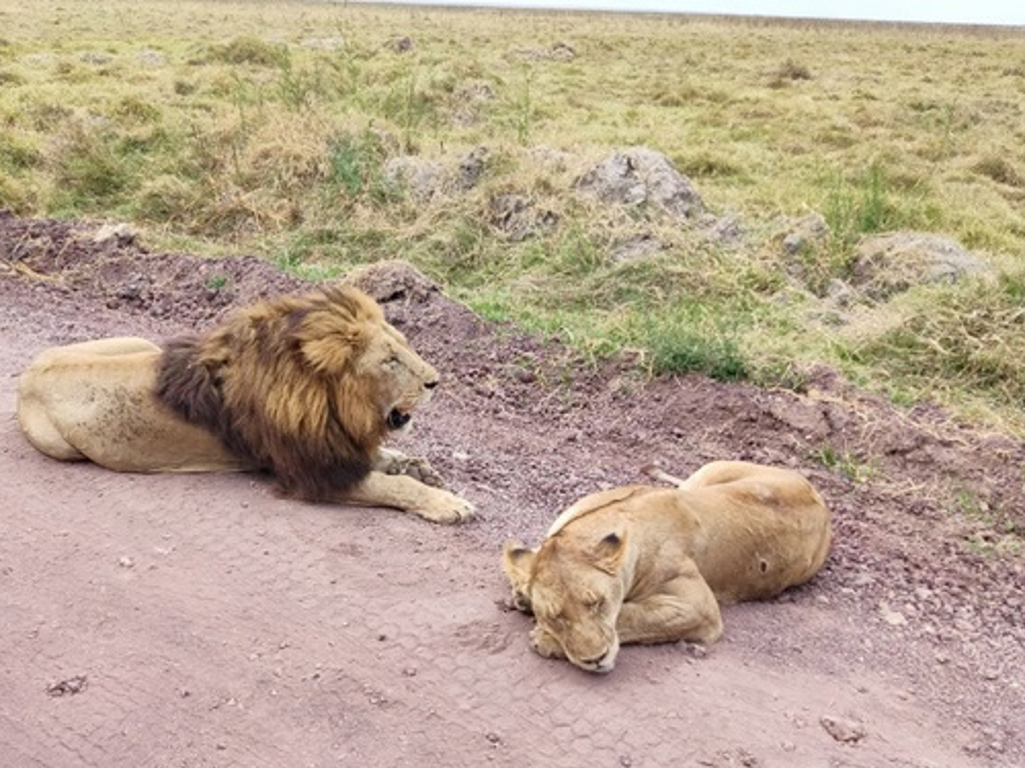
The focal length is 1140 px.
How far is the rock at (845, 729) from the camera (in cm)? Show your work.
Edges: (819, 723), (865, 733)
Real size ≈ 19.6 cm
Apparent size = √((865 − 819)² + (733 − 723)²) = 47 px
Depth = focal length × real size ÷ apparent size = 1140 × 19.6 ÷ 47 = 475.4 cm
